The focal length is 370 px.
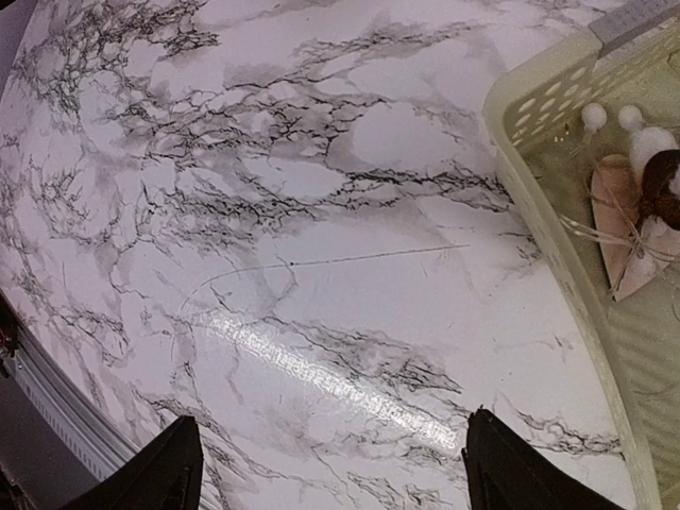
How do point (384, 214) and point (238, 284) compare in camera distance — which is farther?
point (238, 284)

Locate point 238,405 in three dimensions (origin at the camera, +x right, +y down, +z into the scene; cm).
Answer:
(-6.9, 11.5, 25.3)

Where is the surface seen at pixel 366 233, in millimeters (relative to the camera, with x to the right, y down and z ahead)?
(21, -11, 218)

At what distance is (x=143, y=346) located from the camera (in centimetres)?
28.6

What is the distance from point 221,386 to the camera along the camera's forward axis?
0.845 feet

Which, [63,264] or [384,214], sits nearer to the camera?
[384,214]

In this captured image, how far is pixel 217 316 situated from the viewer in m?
0.256

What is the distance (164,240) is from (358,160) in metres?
0.167

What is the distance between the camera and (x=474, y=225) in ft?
0.643

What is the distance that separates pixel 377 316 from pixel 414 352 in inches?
1.24

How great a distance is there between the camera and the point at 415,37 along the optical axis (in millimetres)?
203

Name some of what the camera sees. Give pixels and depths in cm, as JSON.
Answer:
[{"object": "little heart toy", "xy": [627, 228], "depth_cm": 15.7}, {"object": "yellow basket", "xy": [532, 96], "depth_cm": 11.6}]

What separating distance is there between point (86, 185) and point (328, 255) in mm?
274

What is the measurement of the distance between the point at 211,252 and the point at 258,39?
164 mm

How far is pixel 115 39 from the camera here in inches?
12.00

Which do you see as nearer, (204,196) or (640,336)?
(640,336)

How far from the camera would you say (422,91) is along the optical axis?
20.3 cm

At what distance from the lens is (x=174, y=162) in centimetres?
26.9
